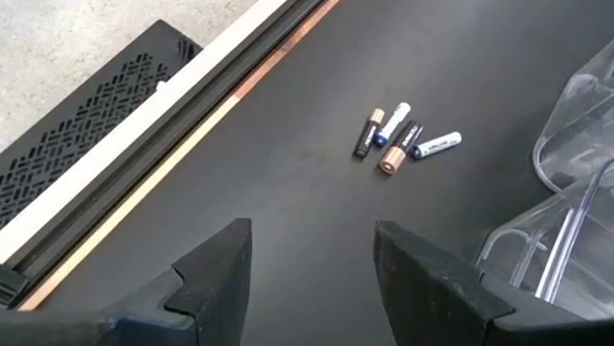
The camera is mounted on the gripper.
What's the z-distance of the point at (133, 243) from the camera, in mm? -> Close to 261 mm.
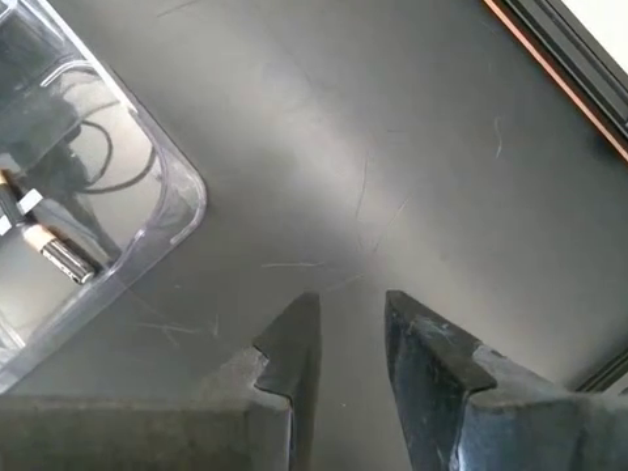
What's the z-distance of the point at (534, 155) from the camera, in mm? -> Close to 282 mm.
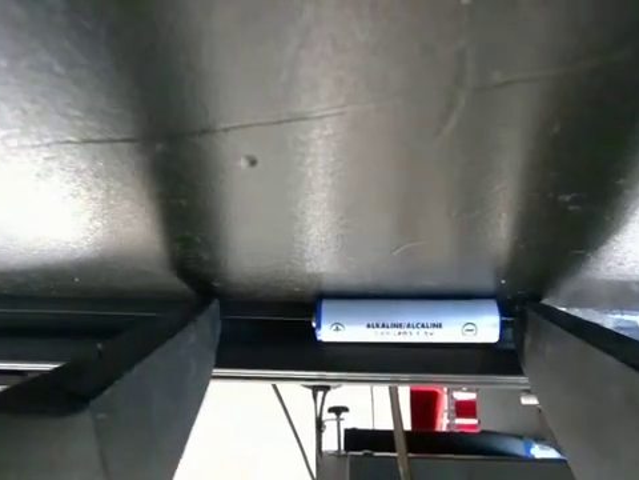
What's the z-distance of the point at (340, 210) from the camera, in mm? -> Close to 66 mm.
